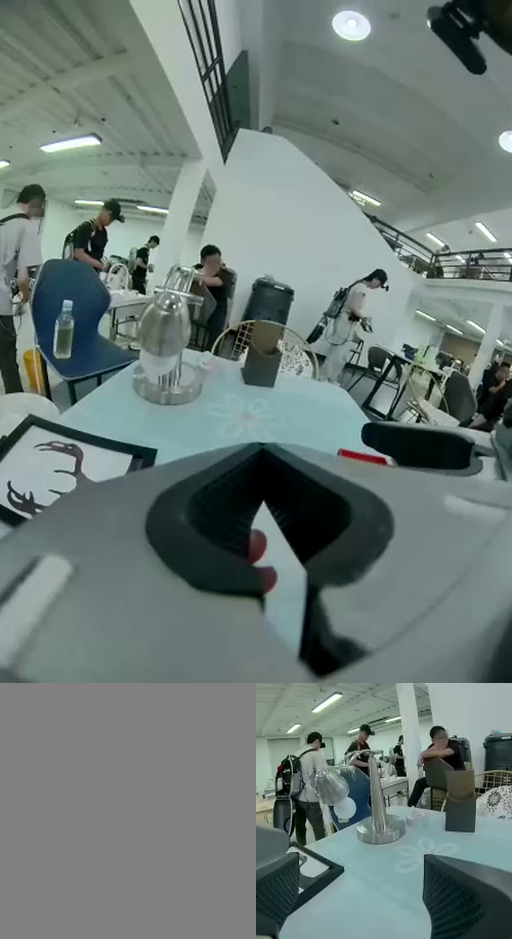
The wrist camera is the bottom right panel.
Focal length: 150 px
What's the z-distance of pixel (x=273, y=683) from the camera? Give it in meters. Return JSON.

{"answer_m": 1.778}

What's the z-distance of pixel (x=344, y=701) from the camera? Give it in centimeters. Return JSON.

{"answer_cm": 339.2}

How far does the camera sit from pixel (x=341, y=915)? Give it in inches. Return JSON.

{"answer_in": 8.8}

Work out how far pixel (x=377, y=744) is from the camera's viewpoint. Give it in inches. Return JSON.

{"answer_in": 203.6}

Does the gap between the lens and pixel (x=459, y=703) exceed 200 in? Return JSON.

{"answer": false}

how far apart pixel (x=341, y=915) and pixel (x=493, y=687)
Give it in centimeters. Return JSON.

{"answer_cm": 331.2}

